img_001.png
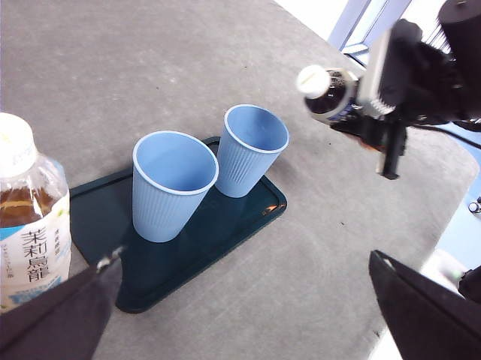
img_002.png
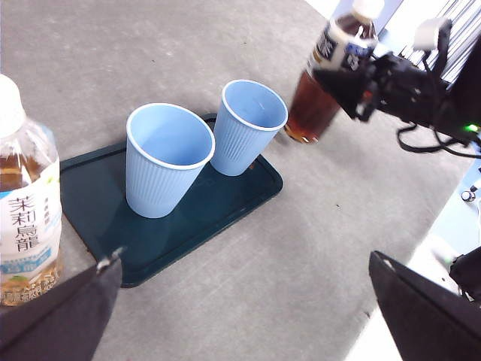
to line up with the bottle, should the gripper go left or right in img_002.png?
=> left
